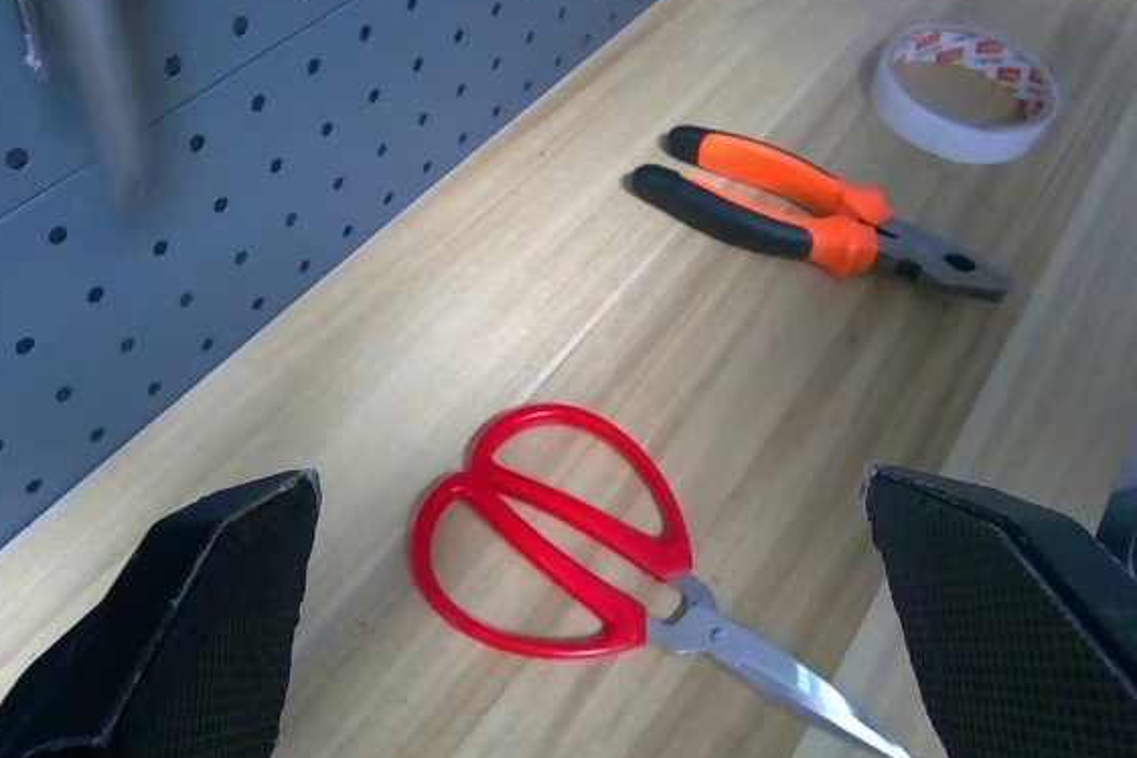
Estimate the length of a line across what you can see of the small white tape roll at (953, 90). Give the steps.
Actual span ≈ 8.2 cm
Opposite edges: (877, 65), (1049, 123)
Apparent span = sqrt((1049 - 877)^2 + (123 - 65)^2) = 182 px
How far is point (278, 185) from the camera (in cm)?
27.6
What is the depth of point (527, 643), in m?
0.245
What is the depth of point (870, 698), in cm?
24.3
